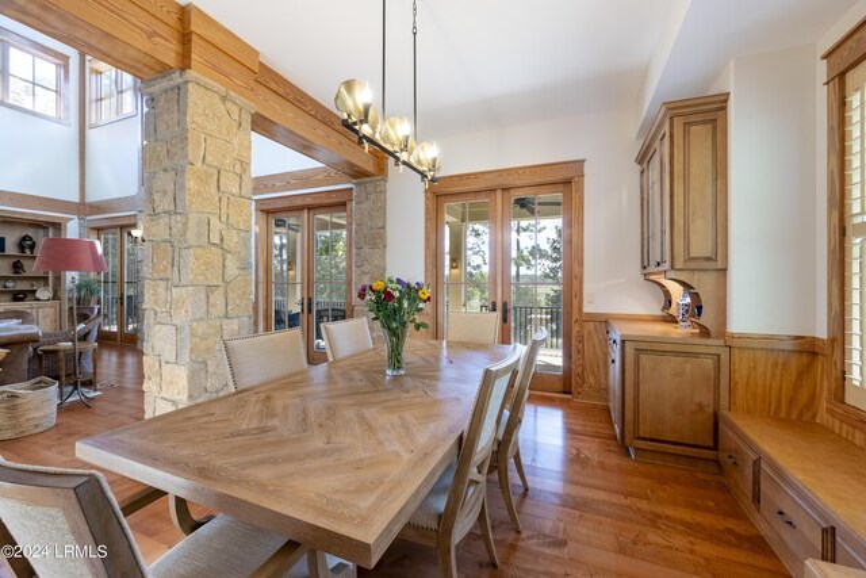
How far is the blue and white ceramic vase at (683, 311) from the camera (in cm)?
285.4
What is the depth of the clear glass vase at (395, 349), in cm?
192.1
